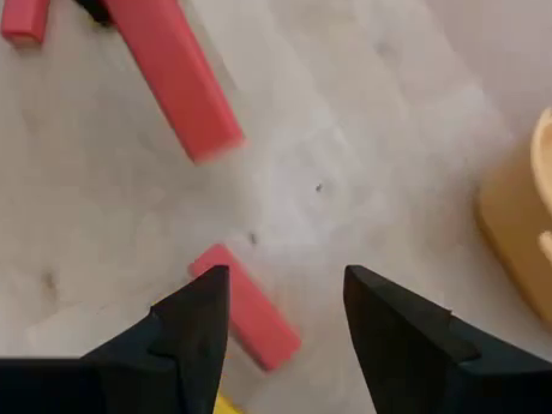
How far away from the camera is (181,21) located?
5.80 inches

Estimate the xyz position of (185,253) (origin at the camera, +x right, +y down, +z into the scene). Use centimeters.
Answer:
(-5.5, 2.9, 23.3)

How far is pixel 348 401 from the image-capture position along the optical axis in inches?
8.49

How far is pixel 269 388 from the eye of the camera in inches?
8.55

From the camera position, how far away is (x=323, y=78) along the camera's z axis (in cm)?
25.7

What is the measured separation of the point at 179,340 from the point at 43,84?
26.5cm

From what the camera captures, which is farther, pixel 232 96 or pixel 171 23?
pixel 232 96

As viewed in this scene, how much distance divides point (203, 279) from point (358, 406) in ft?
0.546

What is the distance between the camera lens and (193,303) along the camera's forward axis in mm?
78

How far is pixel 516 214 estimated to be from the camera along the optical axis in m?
0.190

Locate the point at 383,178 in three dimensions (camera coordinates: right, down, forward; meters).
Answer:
(0.066, -0.018, 0.243)

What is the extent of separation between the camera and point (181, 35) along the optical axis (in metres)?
0.144

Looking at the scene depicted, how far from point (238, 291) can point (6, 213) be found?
160 mm

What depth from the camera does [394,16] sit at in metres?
0.266

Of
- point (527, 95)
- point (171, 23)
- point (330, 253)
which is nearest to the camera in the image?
point (171, 23)

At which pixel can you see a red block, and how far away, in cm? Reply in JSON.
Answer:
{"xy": [245, 306], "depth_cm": 21.2}

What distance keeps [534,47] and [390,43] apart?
0.092m

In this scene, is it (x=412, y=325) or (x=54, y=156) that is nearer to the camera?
(x=412, y=325)
